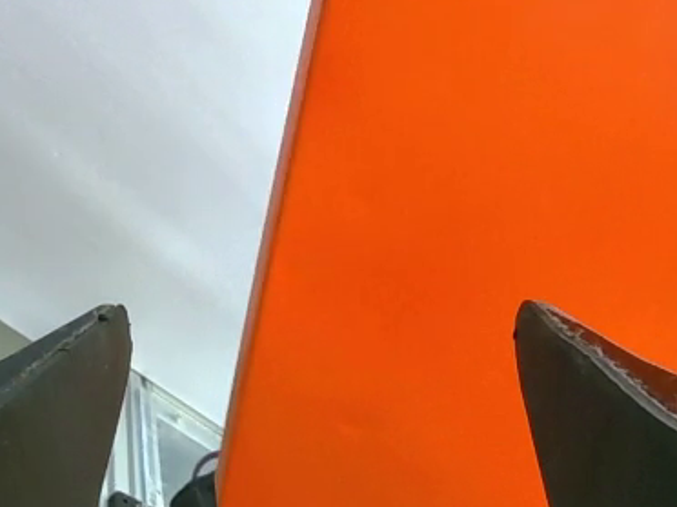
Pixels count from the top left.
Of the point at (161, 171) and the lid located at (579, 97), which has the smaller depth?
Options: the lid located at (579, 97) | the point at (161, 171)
the lid located at (579, 97)
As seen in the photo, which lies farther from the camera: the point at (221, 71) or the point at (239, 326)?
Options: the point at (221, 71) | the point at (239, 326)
the point at (239, 326)
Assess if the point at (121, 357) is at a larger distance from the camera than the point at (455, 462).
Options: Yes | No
No
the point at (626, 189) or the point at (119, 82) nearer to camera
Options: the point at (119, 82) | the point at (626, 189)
the point at (626, 189)
